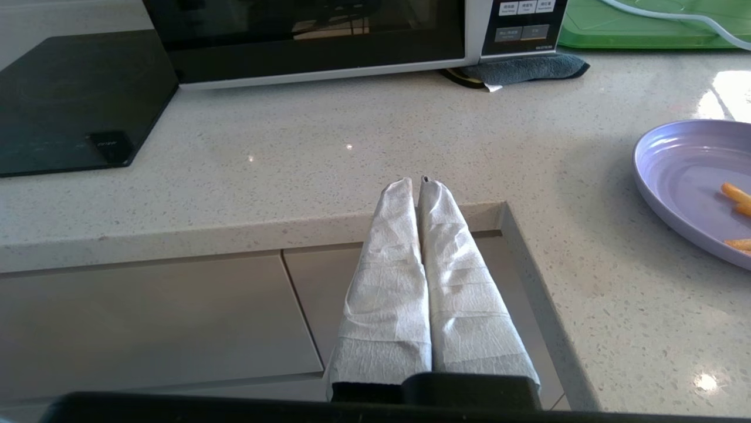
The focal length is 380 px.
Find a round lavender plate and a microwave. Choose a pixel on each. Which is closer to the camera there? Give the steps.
Round lavender plate: at (692, 154), depth ≈ 37.1 cm
Microwave: at (238, 43), depth ≈ 44.3 cm
Depths: 37.1 < 44.3
Closer: round lavender plate
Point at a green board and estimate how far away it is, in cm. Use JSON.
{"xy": [601, 27], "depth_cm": 56.6}
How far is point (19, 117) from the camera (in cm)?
49.7
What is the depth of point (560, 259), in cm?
29.9
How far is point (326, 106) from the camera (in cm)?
48.3
